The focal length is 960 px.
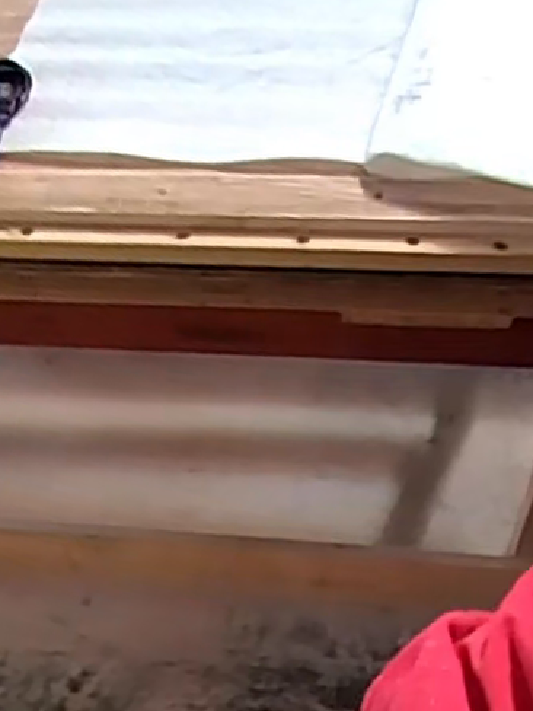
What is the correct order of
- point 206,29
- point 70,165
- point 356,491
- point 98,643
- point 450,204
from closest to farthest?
point 450,204
point 70,165
point 206,29
point 98,643
point 356,491

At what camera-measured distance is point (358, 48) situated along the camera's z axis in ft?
2.979

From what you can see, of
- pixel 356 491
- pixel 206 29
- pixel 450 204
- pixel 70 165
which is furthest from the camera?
pixel 356 491

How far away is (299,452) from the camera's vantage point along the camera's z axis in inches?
61.94

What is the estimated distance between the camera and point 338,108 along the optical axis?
88.5cm

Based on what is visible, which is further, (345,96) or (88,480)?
(88,480)

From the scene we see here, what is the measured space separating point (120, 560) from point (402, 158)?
2.215 ft

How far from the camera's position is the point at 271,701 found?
132.7 centimetres

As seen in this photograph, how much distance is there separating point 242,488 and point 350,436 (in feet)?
0.646

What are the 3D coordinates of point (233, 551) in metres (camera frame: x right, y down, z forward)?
(-0.041, 0.246, 1.193)

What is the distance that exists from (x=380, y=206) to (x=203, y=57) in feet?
0.910

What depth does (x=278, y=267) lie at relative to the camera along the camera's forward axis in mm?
777

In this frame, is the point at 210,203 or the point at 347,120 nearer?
the point at 210,203

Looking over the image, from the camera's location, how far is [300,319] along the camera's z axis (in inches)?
32.48

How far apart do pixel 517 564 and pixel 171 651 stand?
0.532m

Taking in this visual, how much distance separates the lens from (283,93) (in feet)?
2.904

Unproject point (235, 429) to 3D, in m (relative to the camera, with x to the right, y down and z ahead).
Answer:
(-0.052, 0.123, 1.589)

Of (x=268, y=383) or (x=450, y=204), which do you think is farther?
(x=268, y=383)

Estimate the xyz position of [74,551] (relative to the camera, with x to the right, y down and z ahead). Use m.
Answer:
(-0.250, 0.256, 1.228)

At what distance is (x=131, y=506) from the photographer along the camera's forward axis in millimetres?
1547

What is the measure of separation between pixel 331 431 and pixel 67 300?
82.2cm

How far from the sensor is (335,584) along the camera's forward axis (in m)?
1.246

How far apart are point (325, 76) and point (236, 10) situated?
0.139 m
